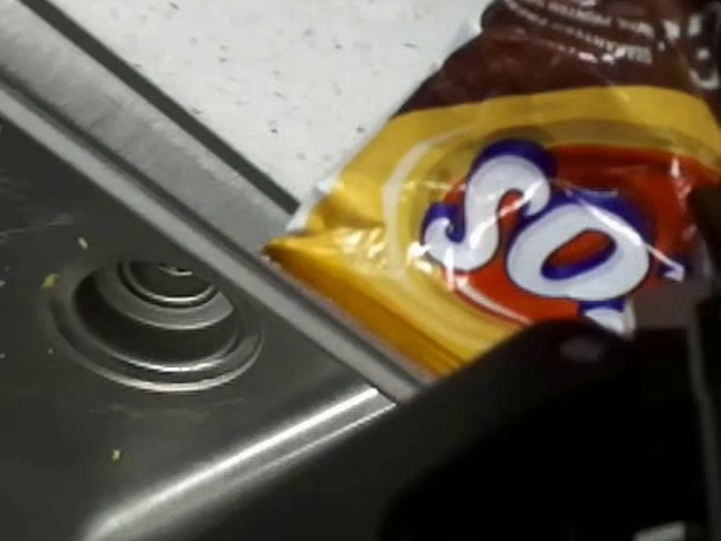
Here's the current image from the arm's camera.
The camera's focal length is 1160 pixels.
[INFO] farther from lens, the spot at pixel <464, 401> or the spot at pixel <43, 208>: the spot at pixel <43, 208>
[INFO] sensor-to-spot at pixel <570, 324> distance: 12.4 cm
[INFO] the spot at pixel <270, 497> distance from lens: 10.5 cm
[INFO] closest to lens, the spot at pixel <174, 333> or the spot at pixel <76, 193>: the spot at pixel <76, 193>
